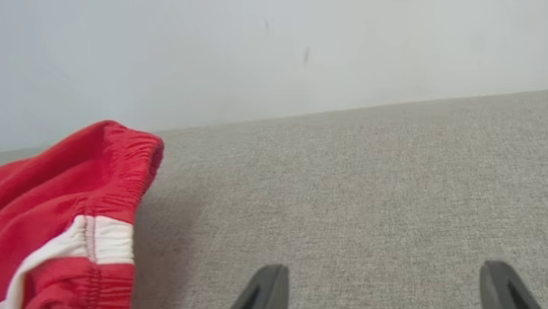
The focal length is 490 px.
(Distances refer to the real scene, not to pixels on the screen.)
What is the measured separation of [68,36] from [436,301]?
492 millimetres

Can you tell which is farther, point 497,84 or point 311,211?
point 497,84

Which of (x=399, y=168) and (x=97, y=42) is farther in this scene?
(x=97, y=42)

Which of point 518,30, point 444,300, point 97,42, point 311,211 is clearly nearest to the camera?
point 444,300

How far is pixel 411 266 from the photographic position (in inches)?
7.35

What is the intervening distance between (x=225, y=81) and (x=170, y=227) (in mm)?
302

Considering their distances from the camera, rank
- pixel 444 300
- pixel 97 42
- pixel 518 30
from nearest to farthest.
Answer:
pixel 444 300
pixel 518 30
pixel 97 42

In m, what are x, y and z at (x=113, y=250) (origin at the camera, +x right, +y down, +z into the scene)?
(-0.053, 0.033, 0.181)

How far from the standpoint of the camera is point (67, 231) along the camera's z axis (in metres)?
0.181

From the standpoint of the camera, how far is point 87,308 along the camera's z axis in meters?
0.170

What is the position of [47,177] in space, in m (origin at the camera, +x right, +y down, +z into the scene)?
(-0.092, 0.011, 0.231)

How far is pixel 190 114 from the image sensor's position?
563 mm

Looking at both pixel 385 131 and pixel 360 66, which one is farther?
pixel 360 66

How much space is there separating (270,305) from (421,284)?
102mm

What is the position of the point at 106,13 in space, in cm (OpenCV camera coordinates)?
(-15.1, -13.0, 53.0)

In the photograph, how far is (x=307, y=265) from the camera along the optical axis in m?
0.202

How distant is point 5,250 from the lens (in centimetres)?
18.9

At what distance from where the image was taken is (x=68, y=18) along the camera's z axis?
0.545m

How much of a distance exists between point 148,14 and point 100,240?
375mm

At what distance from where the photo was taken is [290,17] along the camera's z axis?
0.477 m

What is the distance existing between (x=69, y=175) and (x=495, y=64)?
0.362m

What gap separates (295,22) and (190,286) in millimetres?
327

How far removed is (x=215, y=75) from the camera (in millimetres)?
532
